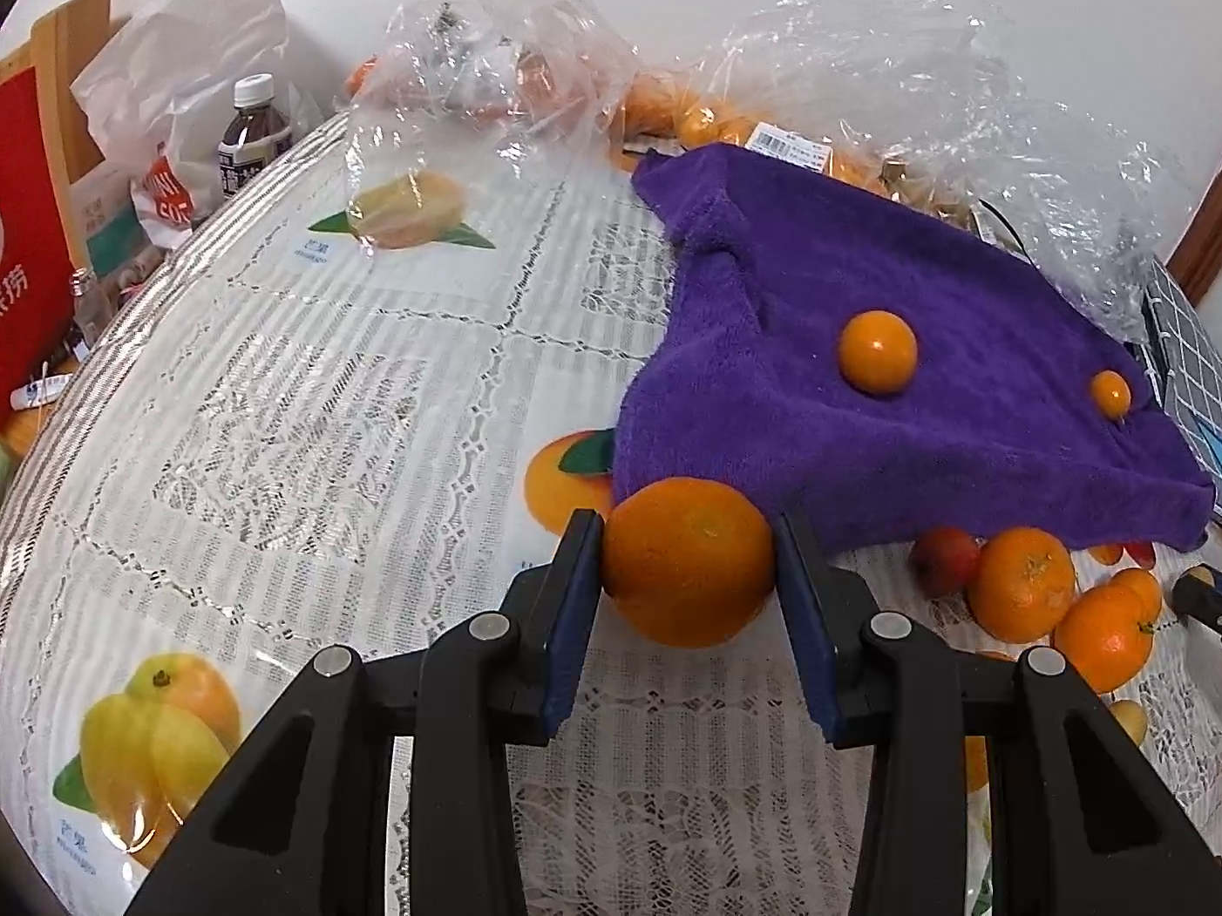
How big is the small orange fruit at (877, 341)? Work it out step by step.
Actual span ~ 3.4 cm
Edge pixels: (877, 310), (877, 396)
Span in pixels = 396 - 310 = 86 px
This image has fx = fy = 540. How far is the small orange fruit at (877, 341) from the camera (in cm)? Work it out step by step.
Distance from the camera = focal length * actual span / span in pixels = 540 * 3.4 / 86 = 21.3 cm
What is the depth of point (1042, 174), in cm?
35.1
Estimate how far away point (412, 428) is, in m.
0.15
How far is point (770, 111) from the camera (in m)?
0.36
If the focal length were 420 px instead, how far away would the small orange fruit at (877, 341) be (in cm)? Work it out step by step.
Distance from the camera = focal length * actual span / span in pixels = 420 * 3.4 / 86 = 16.6 cm
